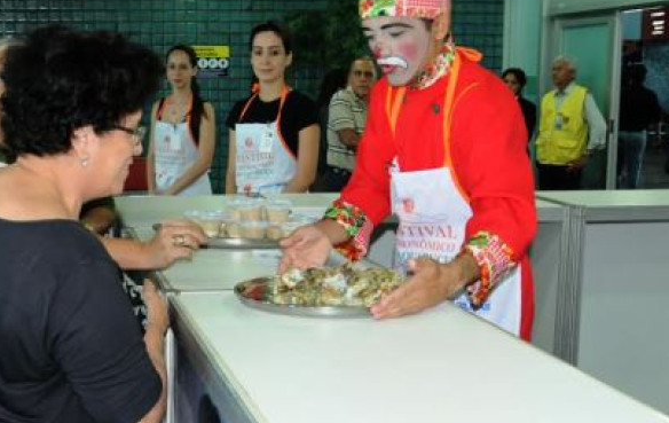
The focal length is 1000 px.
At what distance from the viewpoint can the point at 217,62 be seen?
9388mm

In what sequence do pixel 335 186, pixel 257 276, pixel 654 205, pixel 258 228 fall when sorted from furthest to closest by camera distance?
pixel 335 186 > pixel 654 205 > pixel 258 228 > pixel 257 276

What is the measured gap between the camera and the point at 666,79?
34.2 feet

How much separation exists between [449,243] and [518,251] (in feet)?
1.17

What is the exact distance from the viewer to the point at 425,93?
2.43 meters

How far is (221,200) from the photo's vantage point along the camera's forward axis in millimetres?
3945

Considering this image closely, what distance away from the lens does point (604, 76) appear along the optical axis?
28.0 ft

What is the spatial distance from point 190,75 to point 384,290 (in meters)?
3.85

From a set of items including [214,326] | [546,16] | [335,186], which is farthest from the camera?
[546,16]

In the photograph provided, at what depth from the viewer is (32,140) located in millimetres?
1462

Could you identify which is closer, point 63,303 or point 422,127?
point 63,303

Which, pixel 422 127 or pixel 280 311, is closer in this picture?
pixel 280 311

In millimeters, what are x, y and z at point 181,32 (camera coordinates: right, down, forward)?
(-1434, -1678, 9304)

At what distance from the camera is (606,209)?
152 inches

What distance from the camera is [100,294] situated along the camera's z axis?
136 cm

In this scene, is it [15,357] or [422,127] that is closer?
[15,357]

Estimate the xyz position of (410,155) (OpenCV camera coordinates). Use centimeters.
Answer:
(19, -14, 250)

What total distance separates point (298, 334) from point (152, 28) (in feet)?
25.8

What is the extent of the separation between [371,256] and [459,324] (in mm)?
2302

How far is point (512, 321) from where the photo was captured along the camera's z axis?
8.58ft

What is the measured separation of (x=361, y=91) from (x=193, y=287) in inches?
154

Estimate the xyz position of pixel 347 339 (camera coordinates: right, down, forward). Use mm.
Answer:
(23, 227, 1771)

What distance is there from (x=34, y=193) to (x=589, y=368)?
125 inches
